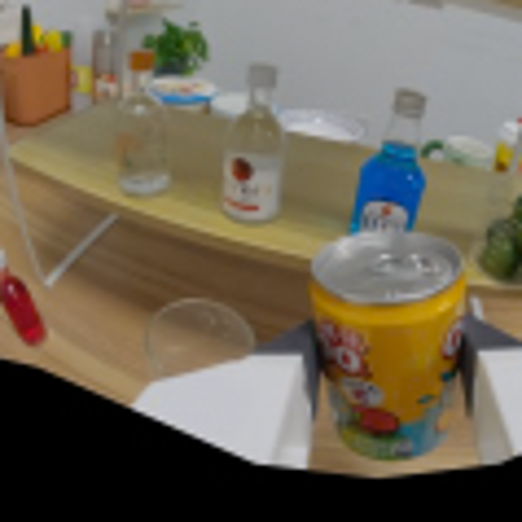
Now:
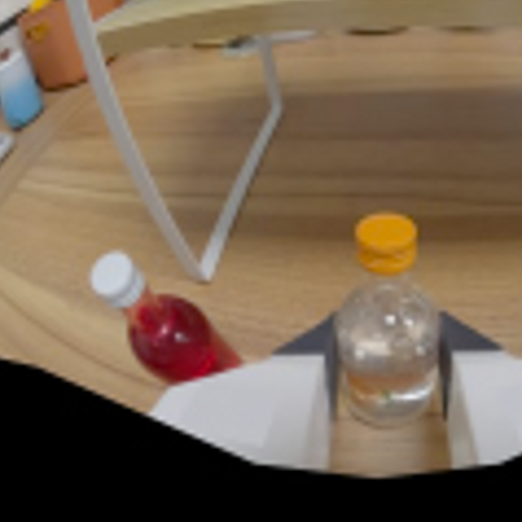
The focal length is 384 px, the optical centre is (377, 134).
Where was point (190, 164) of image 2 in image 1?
[64, 221]
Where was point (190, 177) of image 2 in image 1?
[61, 229]
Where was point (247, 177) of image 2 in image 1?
[87, 241]
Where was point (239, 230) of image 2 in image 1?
[70, 268]
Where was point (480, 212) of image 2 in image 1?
hidden
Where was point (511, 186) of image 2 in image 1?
[225, 300]
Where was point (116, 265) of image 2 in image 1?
out of view
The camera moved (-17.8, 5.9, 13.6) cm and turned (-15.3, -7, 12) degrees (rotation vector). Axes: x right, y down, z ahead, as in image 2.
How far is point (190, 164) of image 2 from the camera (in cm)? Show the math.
Match in image 1: (64, 221)
Lens distortion: too large to triangulate
Estimated depth ≈ 30.0 cm
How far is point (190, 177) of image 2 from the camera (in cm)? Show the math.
Match in image 1: (61, 229)
Lens distortion: too large to triangulate
Estimated depth ≈ 28.5 cm
